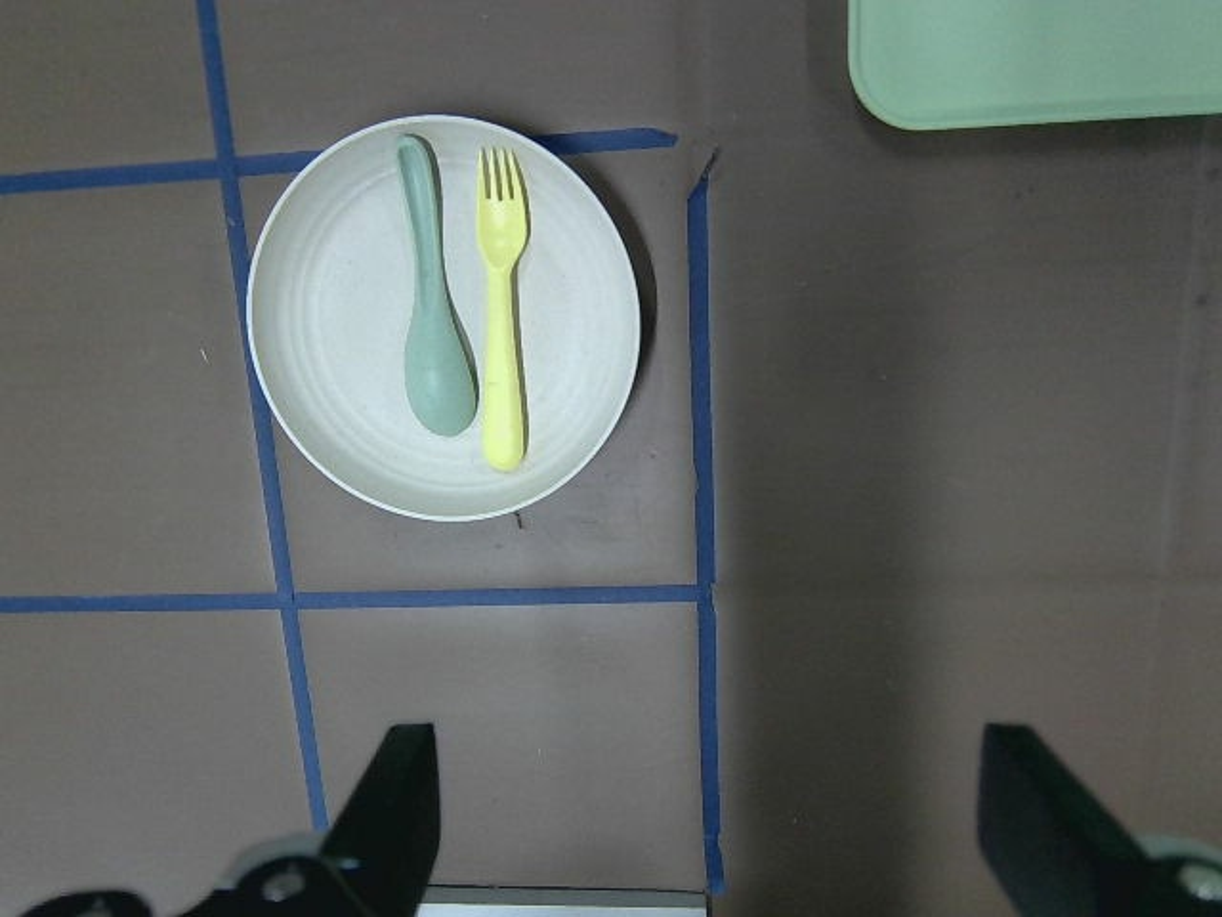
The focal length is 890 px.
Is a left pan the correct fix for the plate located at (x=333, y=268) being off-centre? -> yes
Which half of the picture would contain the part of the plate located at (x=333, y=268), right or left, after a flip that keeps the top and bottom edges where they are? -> right
